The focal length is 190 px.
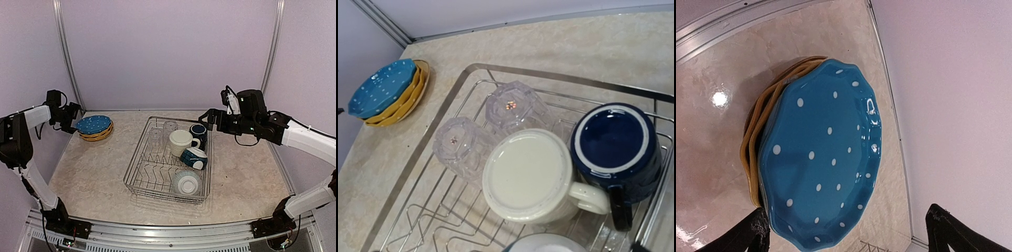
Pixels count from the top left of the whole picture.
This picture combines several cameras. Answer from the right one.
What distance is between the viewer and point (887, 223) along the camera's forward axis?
50.8 cm

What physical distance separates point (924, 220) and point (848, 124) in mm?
712

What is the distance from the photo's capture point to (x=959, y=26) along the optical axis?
0.229 metres

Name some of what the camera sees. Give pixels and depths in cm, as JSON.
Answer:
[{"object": "mustard-yellow plates", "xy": [753, 141], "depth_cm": 12.7}]

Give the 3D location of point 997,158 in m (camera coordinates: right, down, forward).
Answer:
(0.335, 0.069, 0.304)

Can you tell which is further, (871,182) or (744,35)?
(871,182)

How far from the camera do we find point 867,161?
25.1cm

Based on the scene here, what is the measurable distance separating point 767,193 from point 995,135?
1.298ft

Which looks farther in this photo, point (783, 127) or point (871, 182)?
point (871, 182)

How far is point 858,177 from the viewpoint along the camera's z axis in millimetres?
242

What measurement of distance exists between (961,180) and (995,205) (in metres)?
0.146

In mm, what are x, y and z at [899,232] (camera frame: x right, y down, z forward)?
(219, 420, 632)

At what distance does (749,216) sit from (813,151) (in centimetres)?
9.2

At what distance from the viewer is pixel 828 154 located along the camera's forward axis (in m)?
0.185

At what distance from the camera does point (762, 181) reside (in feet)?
0.403

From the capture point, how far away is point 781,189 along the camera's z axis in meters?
0.136

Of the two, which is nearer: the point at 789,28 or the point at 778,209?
the point at 778,209

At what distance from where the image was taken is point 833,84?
18.3cm
